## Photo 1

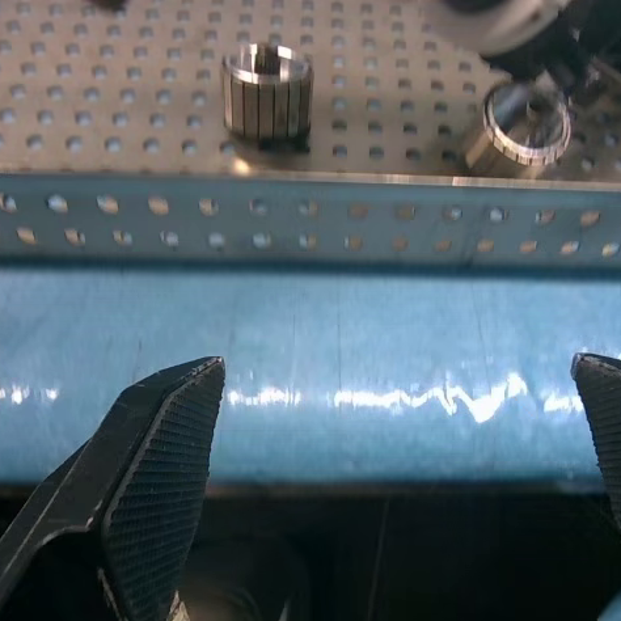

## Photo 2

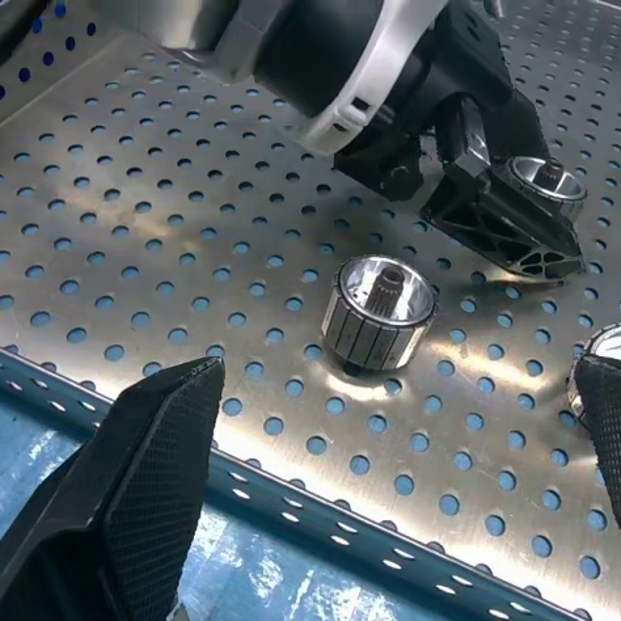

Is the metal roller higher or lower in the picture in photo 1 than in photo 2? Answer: higher
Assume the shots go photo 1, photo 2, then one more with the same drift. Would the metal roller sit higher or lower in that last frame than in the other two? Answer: lower
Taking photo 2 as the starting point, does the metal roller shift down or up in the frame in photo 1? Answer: up
